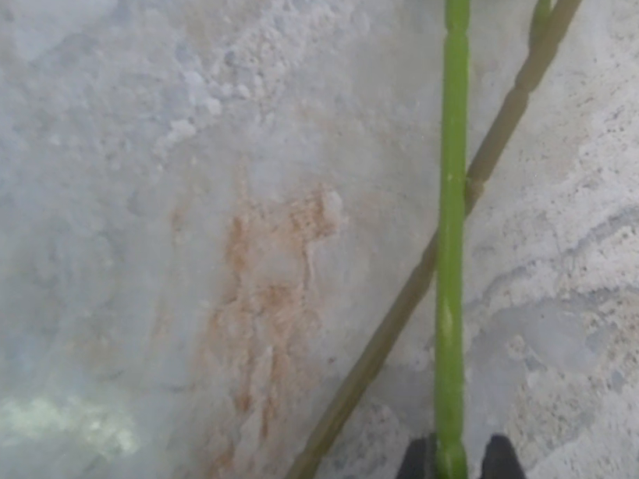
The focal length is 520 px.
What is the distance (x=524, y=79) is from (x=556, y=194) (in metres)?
0.026

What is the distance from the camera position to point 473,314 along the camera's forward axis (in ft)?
0.359

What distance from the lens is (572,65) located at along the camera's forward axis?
0.366 feet

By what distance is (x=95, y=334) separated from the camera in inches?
3.99

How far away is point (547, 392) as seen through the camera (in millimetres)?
112

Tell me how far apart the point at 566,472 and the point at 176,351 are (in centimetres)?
8.4

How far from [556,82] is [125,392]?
102 mm

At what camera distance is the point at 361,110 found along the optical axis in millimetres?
105

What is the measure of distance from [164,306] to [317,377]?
0.096 ft

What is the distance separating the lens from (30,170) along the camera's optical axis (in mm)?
100

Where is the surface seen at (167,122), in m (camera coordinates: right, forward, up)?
(-0.026, 0.102, 0.020)

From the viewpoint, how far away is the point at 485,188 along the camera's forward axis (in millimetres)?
109

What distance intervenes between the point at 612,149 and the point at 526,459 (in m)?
0.069

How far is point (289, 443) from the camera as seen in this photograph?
10.5cm

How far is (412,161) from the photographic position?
4.20 inches

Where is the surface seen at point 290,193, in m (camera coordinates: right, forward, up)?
(-0.005, 0.104, 0.008)

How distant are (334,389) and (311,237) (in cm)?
2.7

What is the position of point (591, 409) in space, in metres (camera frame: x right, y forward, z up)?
(0.062, 0.113, -0.037)
